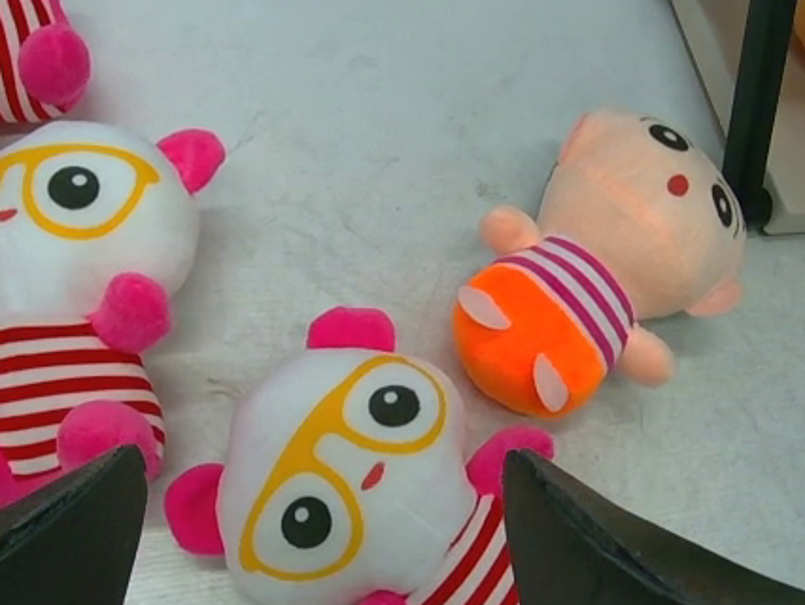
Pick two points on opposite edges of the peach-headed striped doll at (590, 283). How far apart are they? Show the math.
Physical span ≈ 16.4 cm
Edge pixels: (483, 393), (711, 160)
Span in the image = √((711 - 483)² + (393 - 160)²) = 326 px
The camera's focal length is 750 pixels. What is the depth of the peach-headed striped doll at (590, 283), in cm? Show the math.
Distance = focal length × physical span / span in the image = 750 × 16.4 / 326 = 37.7 cm
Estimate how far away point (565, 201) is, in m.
0.38
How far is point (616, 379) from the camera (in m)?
0.42
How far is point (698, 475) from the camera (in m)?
0.40
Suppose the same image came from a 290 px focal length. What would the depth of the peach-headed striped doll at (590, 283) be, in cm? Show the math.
Distance = focal length × physical span / span in the image = 290 × 16.4 / 326 = 14.6 cm
